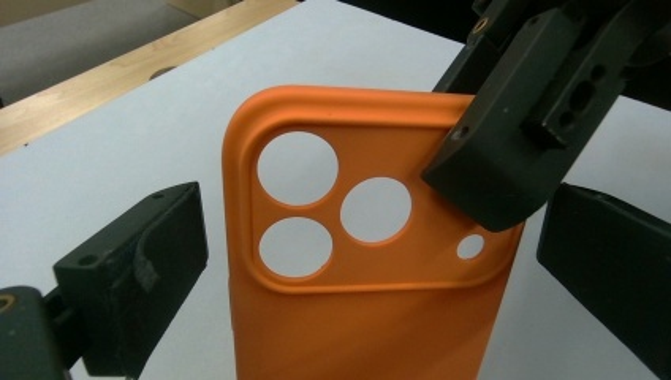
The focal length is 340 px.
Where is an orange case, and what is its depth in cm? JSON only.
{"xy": [388, 317], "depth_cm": 9.1}
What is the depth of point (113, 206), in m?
0.247
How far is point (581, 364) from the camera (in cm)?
19.1
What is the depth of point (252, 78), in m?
0.355
